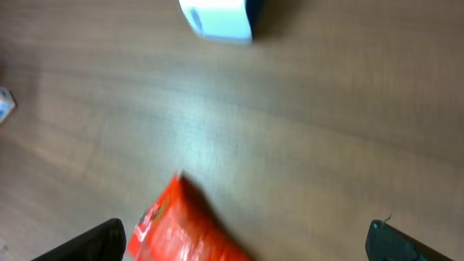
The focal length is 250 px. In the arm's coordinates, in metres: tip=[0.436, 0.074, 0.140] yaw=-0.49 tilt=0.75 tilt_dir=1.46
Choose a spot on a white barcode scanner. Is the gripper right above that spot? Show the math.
White barcode scanner: pixel (221, 19)
Where the gripper would land: (299, 216)
Gap right in the picture ~ -0.072 m
Gap up in the picture ~ 0.212 m
Picture right, in the arm's axes = (cos(yaw), sin(yaw)) = (cos(-0.49), sin(-0.49)) = (0.882, -0.471)
Picture up, in the arm's axes = (-sin(yaw), cos(yaw)) = (0.471, 0.882)
Move = gap right * picture right + gap up * picture up = -0.072 * (0.882, -0.471) + 0.212 * (0.471, 0.882) = (0.036, 0.221) m
Goal = tip + move = (0.436, 0.074) + (0.036, 0.221) = (0.472, 0.295) m
Length of the move = sqrt(0.036**2 + 0.221**2) = 0.224 m
Lined up (within 0.02 m)? 0.224 >= 0.02, so no
